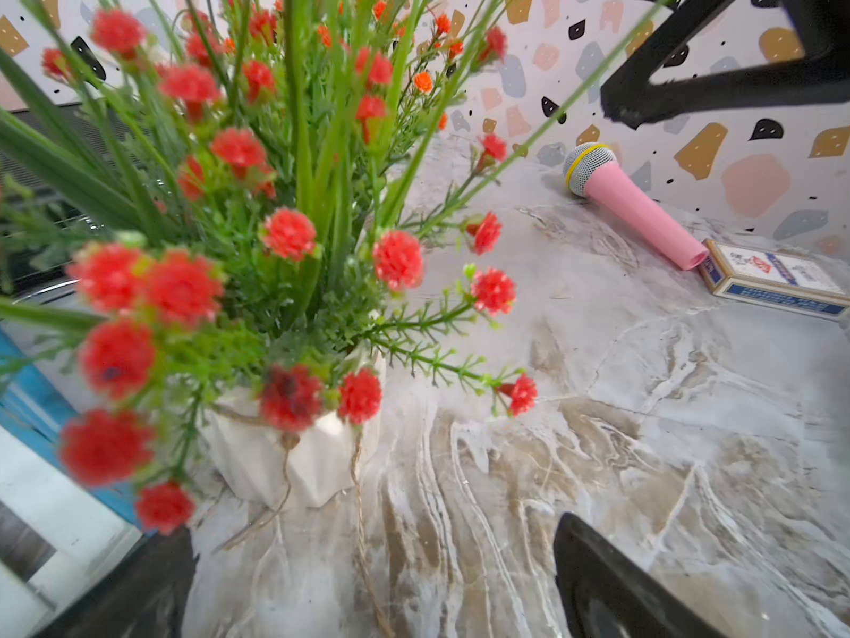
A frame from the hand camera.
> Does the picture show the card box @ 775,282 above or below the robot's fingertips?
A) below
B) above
B)
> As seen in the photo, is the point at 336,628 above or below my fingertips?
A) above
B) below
B)
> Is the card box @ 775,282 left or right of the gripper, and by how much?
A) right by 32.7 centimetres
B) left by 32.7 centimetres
A)
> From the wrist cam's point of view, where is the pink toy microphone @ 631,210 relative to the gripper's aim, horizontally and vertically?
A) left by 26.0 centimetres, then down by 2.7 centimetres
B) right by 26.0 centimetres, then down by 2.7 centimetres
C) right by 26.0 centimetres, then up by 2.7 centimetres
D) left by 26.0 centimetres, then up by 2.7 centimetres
C)
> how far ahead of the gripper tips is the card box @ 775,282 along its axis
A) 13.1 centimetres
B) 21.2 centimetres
B)
